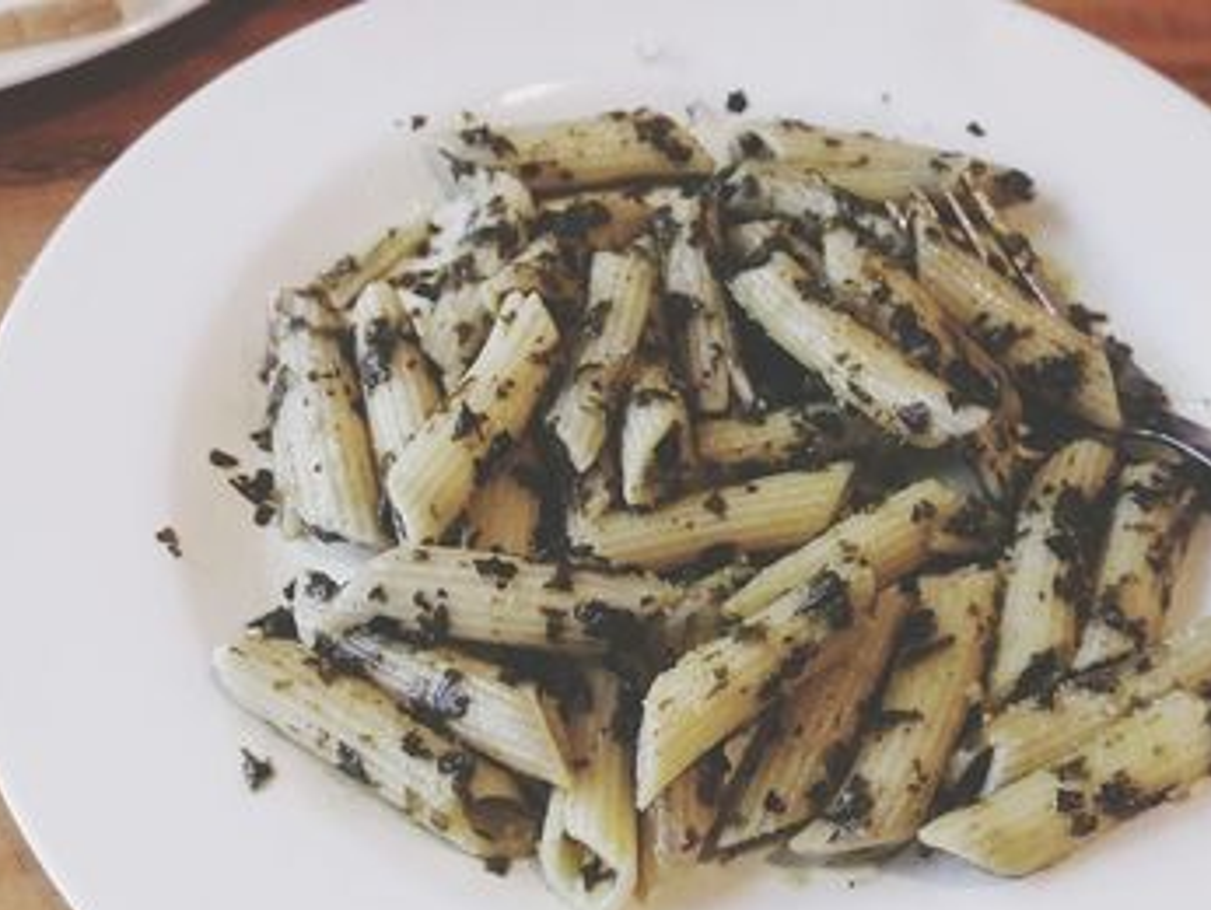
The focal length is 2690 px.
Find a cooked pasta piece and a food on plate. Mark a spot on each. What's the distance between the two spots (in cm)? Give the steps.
Cooked pasta piece: at (502, 600), depth ≈ 45.1 cm
Food on plate: at (729, 519), depth ≈ 47.2 cm
Offset in the image plane ≈ 4.1 cm
Depth offset = 47.2 - 45.1 = 2.1 cm
Distance = √(offset in the image plane² + depth offset²) = √(4.1² + 2.1²) = 4.6 cm
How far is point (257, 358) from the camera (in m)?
0.508
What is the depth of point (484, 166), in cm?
52.5
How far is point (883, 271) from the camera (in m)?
0.497
